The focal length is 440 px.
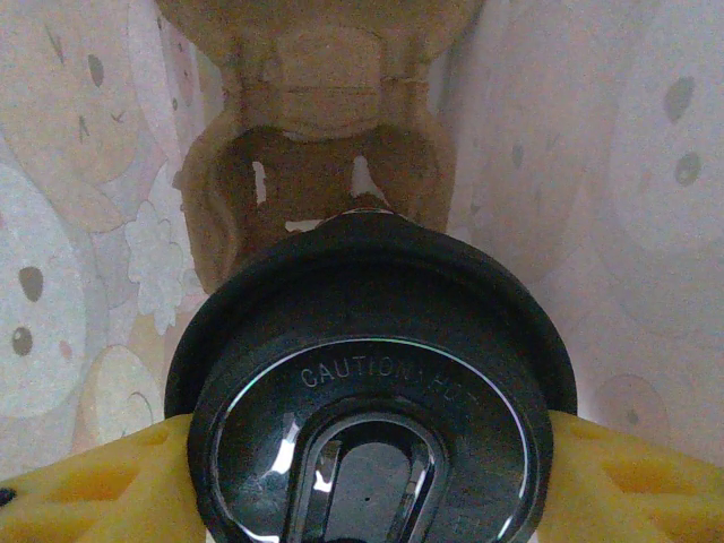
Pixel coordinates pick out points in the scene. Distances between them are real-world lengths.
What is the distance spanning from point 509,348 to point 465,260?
18 millimetres

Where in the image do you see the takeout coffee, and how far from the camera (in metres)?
[368, 420], 0.070 metres

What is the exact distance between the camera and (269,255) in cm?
8.3

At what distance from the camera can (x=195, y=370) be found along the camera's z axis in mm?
89

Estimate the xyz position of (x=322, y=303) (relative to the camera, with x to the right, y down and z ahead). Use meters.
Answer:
(-0.007, 0.005, 0.074)

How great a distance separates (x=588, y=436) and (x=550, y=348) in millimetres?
17

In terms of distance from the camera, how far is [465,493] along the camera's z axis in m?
0.078

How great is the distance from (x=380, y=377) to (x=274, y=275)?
0.027 m

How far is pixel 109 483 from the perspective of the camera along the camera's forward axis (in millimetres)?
70

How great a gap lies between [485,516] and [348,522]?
0.97 inches

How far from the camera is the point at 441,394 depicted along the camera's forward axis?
0.072 metres

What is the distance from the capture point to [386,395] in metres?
0.072

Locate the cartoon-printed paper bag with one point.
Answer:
(68, 226)

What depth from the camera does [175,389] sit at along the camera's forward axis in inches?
3.54

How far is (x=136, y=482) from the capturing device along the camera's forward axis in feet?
0.217

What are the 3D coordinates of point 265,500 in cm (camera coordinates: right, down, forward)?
(-1.7, 4.0, 7.8)
